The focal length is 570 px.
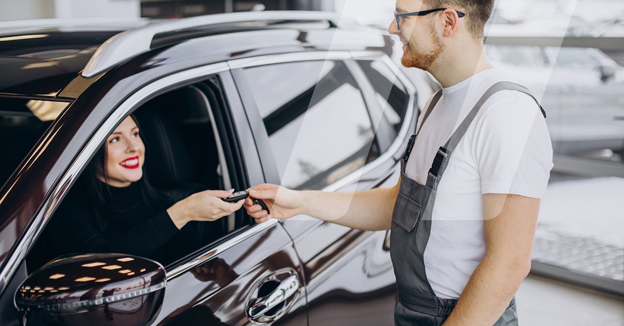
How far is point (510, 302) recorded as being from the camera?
141 centimetres

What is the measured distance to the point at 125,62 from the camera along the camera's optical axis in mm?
1292

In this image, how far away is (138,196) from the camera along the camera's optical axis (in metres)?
1.78

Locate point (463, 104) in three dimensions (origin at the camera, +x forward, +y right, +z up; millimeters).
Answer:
(1328, 353, 137)

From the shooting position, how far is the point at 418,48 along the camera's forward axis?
136 centimetres

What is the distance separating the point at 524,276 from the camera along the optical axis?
125 centimetres

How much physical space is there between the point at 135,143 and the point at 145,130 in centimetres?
12

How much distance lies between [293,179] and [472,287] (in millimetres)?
645

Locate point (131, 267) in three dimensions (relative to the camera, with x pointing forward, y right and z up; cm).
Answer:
(105, -33, -19)

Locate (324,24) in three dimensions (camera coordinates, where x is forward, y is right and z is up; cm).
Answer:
(210, 5, 51)

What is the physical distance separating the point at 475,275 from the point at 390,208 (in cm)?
46

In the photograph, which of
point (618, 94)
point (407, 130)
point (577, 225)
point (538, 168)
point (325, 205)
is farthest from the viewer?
point (618, 94)

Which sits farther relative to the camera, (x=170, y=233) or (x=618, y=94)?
(x=618, y=94)

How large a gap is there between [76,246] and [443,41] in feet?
3.56

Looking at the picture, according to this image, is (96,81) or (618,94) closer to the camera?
(96,81)

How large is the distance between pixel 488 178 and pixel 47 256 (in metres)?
1.12

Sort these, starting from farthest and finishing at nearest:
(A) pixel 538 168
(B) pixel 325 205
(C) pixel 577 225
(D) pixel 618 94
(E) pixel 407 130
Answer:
1. (D) pixel 618 94
2. (C) pixel 577 225
3. (E) pixel 407 130
4. (B) pixel 325 205
5. (A) pixel 538 168

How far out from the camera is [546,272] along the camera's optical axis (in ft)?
13.4

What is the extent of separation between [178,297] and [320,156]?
0.70 m

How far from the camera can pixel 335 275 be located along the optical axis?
1.60 m

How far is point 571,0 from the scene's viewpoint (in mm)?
4871

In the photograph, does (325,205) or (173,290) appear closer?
(173,290)

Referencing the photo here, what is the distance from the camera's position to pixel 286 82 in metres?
1.76
